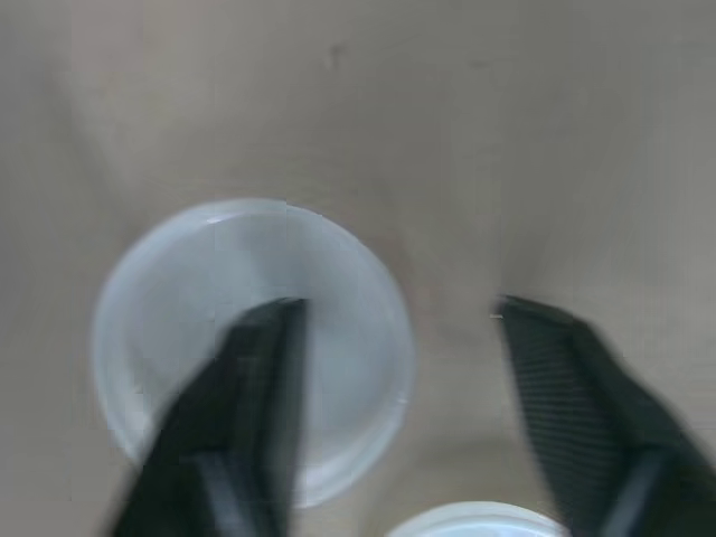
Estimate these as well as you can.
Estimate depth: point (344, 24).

About 10 centimetres.

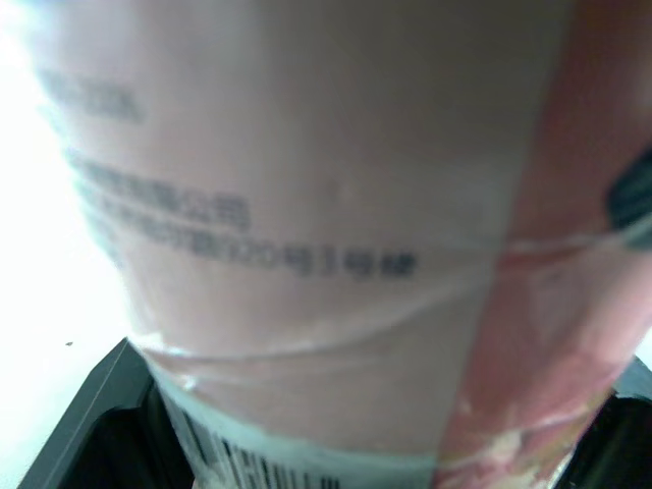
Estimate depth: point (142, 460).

About 6 centimetres.

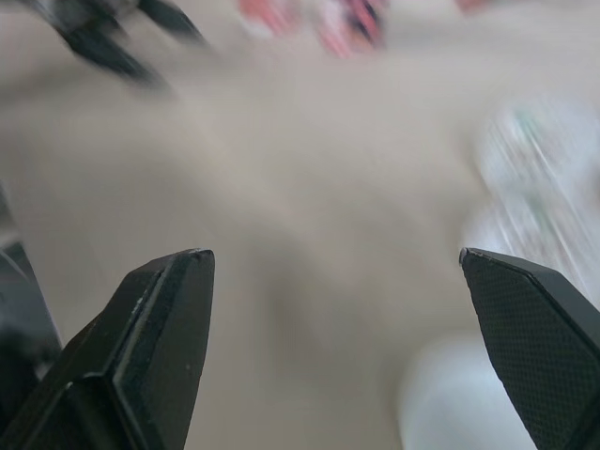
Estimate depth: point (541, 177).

About 28 centimetres.

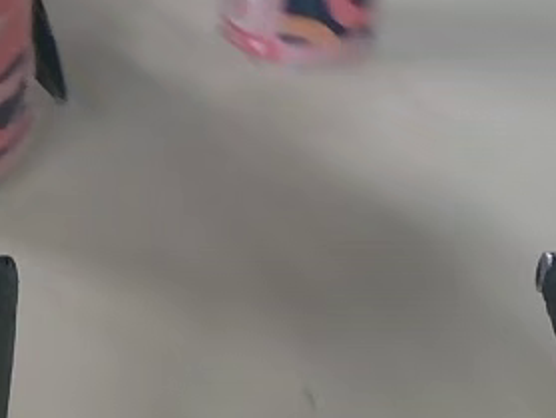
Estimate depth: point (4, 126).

About 22 centimetres.

